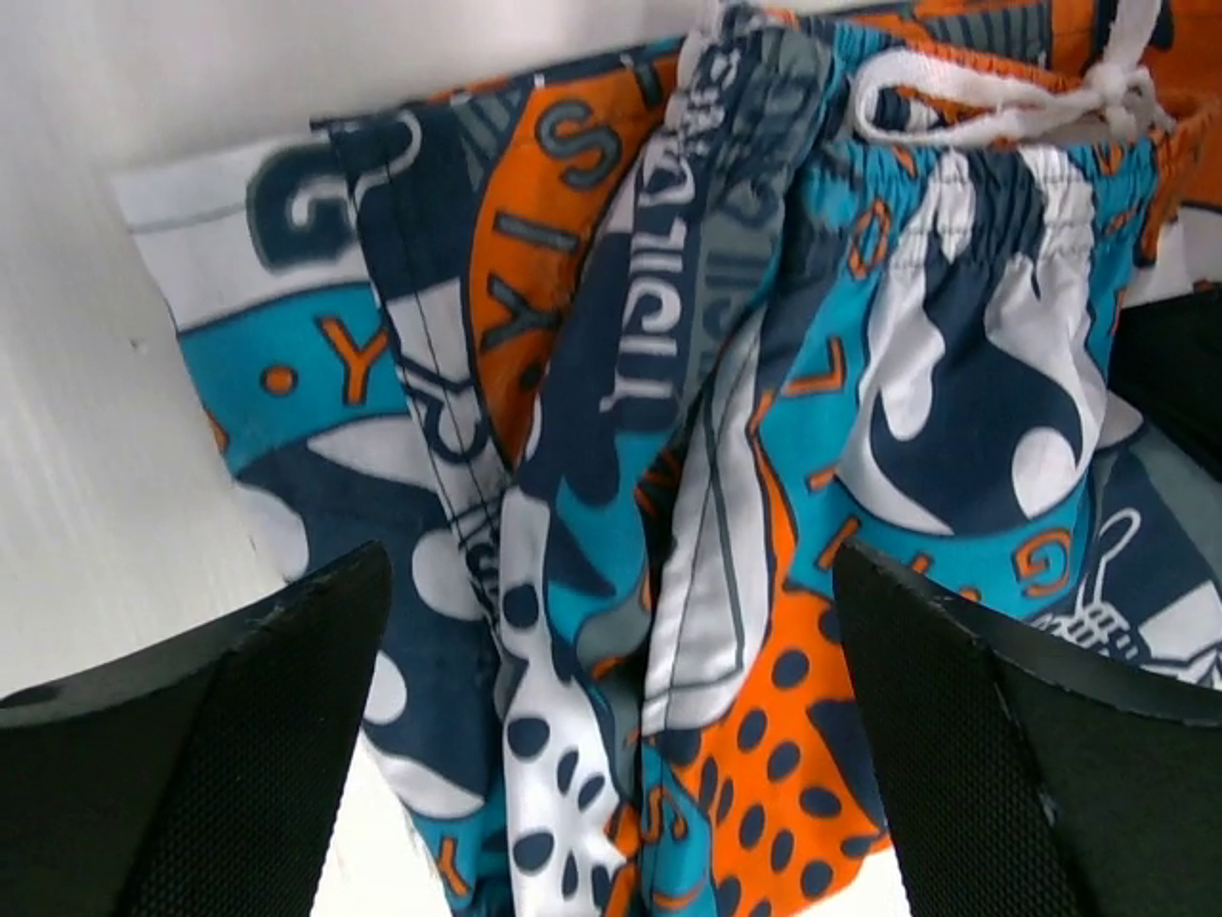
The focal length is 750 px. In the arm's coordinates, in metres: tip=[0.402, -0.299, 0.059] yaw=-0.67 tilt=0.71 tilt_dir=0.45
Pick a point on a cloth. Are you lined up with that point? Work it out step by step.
Cloth: at (617, 619)
Where the gripper would land if lowered vertically: (594, 532)
Error right in the image ≈ 0.006 m
Error up in the image ≈ -0.023 m
Image right, in the arm's axes = (cos(yaw), sin(yaw)) = (cos(-0.67), sin(-0.67)) = (0.784, -0.621)
Image up, in the arm's axes = (-sin(yaw), cos(yaw)) = (0.621, 0.784)
Move = error right * image right + error up * image up = 0.006 * (0.784, -0.621) + (-0.023) * (0.621, 0.784) = (-0.010, -0.022) m
Target = tip + move = (0.402, -0.299) + (-0.010, -0.022) = (0.392, -0.321) m
Length of the move = sqrt((-0.010)^2 + (-0.022)^2) = 0.024 m
Lined up (within 0.02 m)? 0.024 >= 0.02, so no
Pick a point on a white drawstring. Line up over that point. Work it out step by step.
White drawstring: at (1117, 86)
Where the gripper would land if lowered vertically: (594, 532)
Error right in the image ≈ 0.162 m
Error up in the image ≈ 0.104 m
Image right, in the arm's axes = (cos(yaw), sin(yaw)) = (cos(-0.67), sin(-0.67)) = (0.784, -0.621)
Image up, in the arm's axes = (-sin(yaw), cos(yaw)) = (0.621, 0.784)
Move = error right * image right + error up * image up = 0.162 * (0.784, -0.621) + 0.104 * (0.621, 0.784) = (0.192, -0.019) m
Target = tip + move = (0.402, -0.299) + (0.192, -0.019) = (0.594, -0.318) m
Length of the move = sqrt(0.192^2 + (-0.019)^2) = 0.193 m
Lined up before moving (within 0.02 m)? 0.193 >= 0.02, so no
